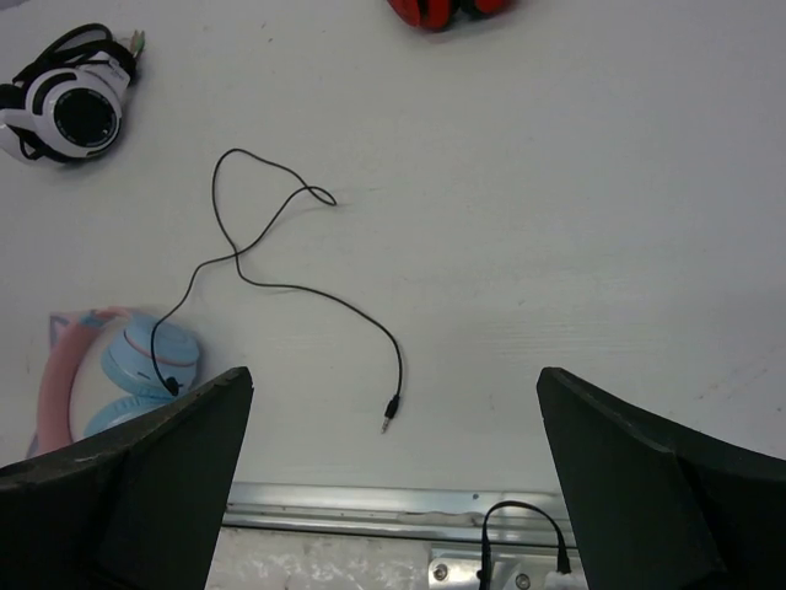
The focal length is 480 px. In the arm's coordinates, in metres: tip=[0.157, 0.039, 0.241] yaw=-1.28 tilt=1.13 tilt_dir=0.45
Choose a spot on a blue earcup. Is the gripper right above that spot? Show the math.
Blue earcup: pixel (127, 406)
Where the gripper would land: (500, 407)
Gap right in the image ~ -0.310 m
Gap up in the image ~ 0.005 m
Image right, in the arm's axes = (cos(yaw), sin(yaw)) = (cos(-1.28), sin(-1.28)) = (0.287, -0.958)
Image up, in the arm's axes = (-sin(yaw), cos(yaw)) = (0.958, 0.287)
Move = gap right * image right + gap up * image up = -0.310 * (0.287, -0.958) + 0.005 * (0.958, 0.287) = (-0.084, 0.298) m
Goal = tip + move = (0.157, 0.039) + (-0.084, 0.298) = (0.073, 0.337) m
Distance to move = sqrt((-0.084)**2 + 0.298**2) = 0.310 m
Lined up (within 0.02 m)? 0.310 >= 0.02, so no
